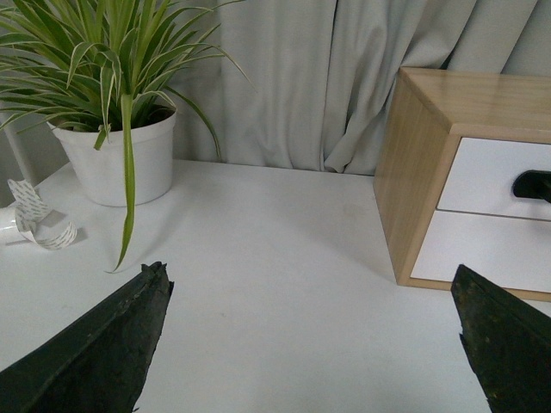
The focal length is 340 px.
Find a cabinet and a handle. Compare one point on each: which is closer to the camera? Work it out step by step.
Cabinet: pixel (422, 163), depth ≈ 36.9 cm
Handle: pixel (534, 185), depth ≈ 31.8 cm
Depths: 31.8 < 36.9
Closer: handle
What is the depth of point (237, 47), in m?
0.54
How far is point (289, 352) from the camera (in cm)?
33.7
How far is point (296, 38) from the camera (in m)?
0.52
